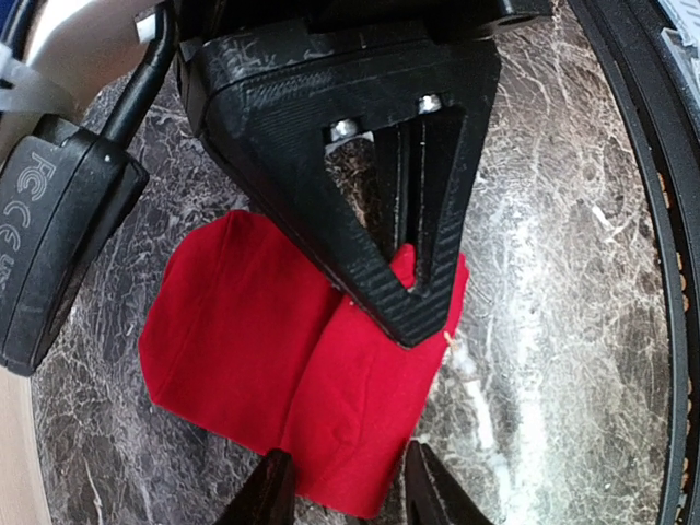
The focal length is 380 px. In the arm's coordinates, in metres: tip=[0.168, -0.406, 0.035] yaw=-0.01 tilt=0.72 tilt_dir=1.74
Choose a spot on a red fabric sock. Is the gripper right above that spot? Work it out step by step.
Red fabric sock: pixel (256, 352)
Spot straight below the gripper: (351, 456)
Offset right in the picture: about -0.035 m
Offset up in the picture: about 0.031 m
Picture right, in the arm's axes = (cos(yaw), sin(yaw)) = (cos(-0.01), sin(-0.01)) = (1.000, -0.010)
Picture up, in the arm's axes = (-sin(yaw), cos(yaw)) = (0.010, 1.000)
Move = offset right * picture right + offset up * picture up = -0.035 * (1.000, -0.010) + 0.031 * (0.010, 1.000) = (-0.035, 0.031) m
New position = tip + move = (0.168, -0.406) + (-0.035, 0.031) = (0.133, -0.375) m
Length of the move = sqrt((-0.035)^2 + 0.031^2) = 0.047 m
Lined up (within 0.02 m)? 0.047 >= 0.02, so no
